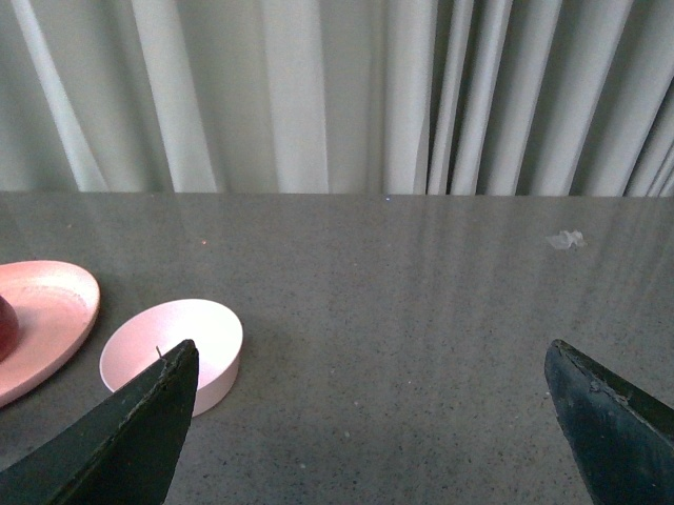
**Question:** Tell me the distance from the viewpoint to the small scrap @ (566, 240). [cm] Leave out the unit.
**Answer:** 58.9

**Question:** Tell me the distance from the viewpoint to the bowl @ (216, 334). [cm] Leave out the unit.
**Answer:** 40.7

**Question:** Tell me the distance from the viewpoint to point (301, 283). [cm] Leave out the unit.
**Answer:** 50.6

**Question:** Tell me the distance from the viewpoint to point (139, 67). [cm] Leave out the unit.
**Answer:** 63.9

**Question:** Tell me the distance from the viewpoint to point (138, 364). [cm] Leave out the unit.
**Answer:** 38.8

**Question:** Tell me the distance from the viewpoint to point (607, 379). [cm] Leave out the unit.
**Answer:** 8.3

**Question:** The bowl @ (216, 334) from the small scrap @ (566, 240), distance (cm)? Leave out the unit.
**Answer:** 48.7

